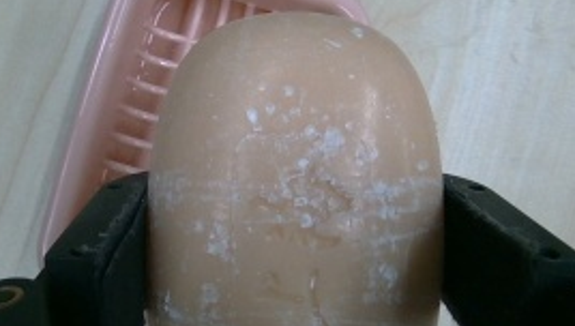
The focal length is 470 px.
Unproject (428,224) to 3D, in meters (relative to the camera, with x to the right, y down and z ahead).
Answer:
(0.025, 0.011, 0.085)

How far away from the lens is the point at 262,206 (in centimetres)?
7.6

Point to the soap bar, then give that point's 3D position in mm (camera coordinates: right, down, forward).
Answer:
[295,209], at (1, 8, 76)

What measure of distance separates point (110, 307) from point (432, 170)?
0.196 feet

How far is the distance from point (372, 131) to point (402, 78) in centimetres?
1.4

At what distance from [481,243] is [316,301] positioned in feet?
0.099

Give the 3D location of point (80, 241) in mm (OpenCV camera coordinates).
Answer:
(-32, 12, 69)

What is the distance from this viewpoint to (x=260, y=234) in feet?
0.248

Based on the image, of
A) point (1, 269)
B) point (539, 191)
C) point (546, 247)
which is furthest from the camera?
point (539, 191)

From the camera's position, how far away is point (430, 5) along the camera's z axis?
0.612 feet

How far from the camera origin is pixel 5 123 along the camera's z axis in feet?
0.554

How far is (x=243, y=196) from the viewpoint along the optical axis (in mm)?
76

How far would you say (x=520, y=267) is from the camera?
72 mm

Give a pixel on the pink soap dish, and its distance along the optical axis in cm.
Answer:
(116, 112), 15.1 cm

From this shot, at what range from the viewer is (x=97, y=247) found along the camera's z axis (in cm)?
6.7

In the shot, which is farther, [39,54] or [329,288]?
[39,54]

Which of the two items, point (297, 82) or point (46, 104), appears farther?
point (46, 104)

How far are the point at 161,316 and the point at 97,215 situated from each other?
0.021 metres

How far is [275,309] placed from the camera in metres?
0.075
